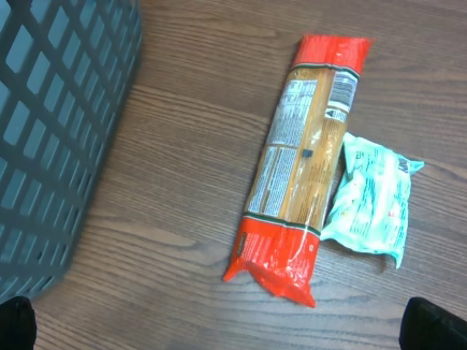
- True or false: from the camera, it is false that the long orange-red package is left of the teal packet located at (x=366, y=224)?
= false
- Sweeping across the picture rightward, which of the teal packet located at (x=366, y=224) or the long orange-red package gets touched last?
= the teal packet
